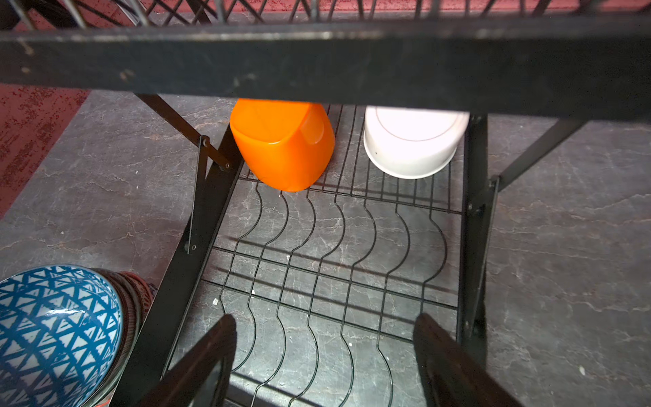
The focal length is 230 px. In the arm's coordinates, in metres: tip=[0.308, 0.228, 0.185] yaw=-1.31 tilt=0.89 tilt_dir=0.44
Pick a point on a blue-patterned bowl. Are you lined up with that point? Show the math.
Blue-patterned bowl: pixel (59, 303)
Where the gripper would land, going straight down: (355, 315)
Error right in the picture ~ -0.228 m
Error up in the picture ~ 0.008 m
Picture right, in the arm's axes = (cos(yaw), sin(yaw)) = (cos(-1.31), sin(-1.31)) = (0.258, -0.966)
Picture up, in the arm's axes = (-sin(yaw), cos(yaw)) = (0.966, 0.258)
Move = error right * picture right + error up * picture up = -0.228 * (0.258, -0.966) + 0.008 * (0.966, 0.258) = (-0.051, 0.222) m
Target = tip + move = (0.308, 0.228) + (-0.051, 0.222) = (0.257, 0.450) m
Distance to move = sqrt((-0.051)**2 + 0.222**2) = 0.228 m
Lined up (within 0.02 m)? 0.228 >= 0.02, so no
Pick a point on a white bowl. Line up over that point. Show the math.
White bowl: pixel (412, 139)
Where the gripper would land, going straight down: (355, 315)
Error right in the picture ~ 0.067 m
Error up in the picture ~ 0.148 m
Picture right, in the arm's axes = (cos(yaw), sin(yaw)) = (cos(-1.31), sin(-1.31)) = (0.258, -0.966)
Picture up, in the arm's axes = (-sin(yaw), cos(yaw)) = (0.966, 0.258)
Move = error right * picture right + error up * picture up = 0.067 * (0.258, -0.966) + 0.148 * (0.966, 0.258) = (0.160, -0.027) m
Target = tip + move = (0.308, 0.228) + (0.160, -0.027) = (0.468, 0.201) m
Distance to move = sqrt(0.160**2 + (-0.027)**2) = 0.162 m
Lined up to begin with (within 0.02 m)? 0.162 >= 0.02, so no
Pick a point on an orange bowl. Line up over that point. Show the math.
Orange bowl: pixel (283, 134)
Where the gripper would land, going straight down: (355, 315)
Error right in the picture ~ -0.054 m
Error up in the picture ~ 0.150 m
Picture right, in the arm's axes = (cos(yaw), sin(yaw)) = (cos(-1.31), sin(-1.31)) = (0.258, -0.966)
Picture up, in the arm's axes = (-sin(yaw), cos(yaw)) = (0.966, 0.258)
Move = error right * picture right + error up * picture up = -0.054 * (0.258, -0.966) + 0.150 * (0.966, 0.258) = (0.131, 0.091) m
Target = tip + move = (0.308, 0.228) + (0.131, 0.091) = (0.439, 0.319) m
Distance to move = sqrt(0.131**2 + 0.091**2) = 0.160 m
Lined up to begin with (within 0.02 m)? 0.160 >= 0.02, so no
